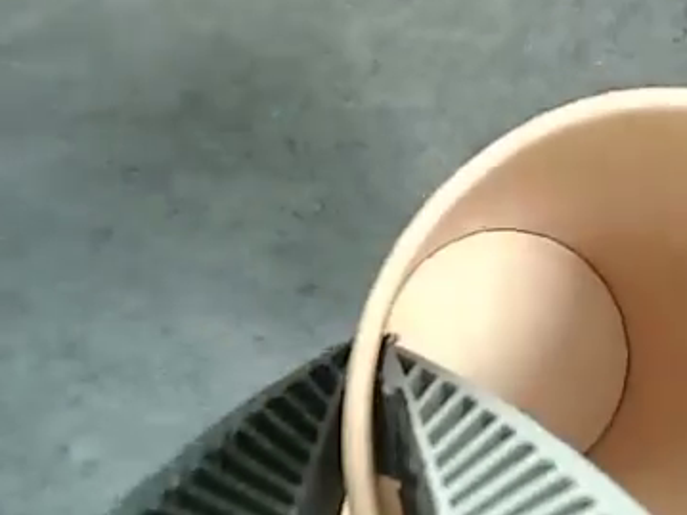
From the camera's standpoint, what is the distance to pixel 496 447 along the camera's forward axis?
101mm

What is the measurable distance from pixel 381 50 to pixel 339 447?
22.2 cm

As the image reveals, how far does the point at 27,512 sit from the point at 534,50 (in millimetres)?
224

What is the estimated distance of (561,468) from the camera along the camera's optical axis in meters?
0.095

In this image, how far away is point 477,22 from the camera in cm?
31.8

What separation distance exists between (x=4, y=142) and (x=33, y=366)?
0.256 feet

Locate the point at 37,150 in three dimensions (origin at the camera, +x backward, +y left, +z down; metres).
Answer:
(-0.296, 0.101, -0.036)

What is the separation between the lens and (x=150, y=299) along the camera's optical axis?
278mm

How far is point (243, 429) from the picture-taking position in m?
0.106

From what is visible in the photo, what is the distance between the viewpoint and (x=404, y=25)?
0.318m

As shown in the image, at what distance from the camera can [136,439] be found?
26.4cm

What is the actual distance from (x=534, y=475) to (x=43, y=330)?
8.32 inches

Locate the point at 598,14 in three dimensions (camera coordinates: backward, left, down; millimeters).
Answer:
(-316, -95, -91)

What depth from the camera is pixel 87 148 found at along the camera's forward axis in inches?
11.66

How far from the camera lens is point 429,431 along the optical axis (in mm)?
105

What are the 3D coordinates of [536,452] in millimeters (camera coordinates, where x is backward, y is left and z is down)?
(-98, -22, 22)
